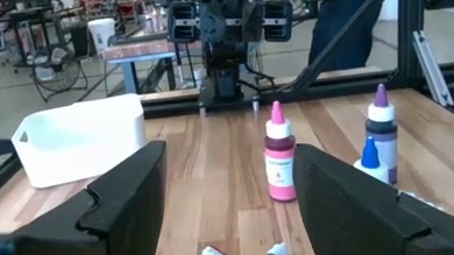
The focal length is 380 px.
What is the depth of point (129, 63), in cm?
181.7
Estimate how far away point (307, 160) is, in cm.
9.7
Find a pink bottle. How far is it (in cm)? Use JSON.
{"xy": [278, 157], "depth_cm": 43.5}
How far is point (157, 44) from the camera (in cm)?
177.3
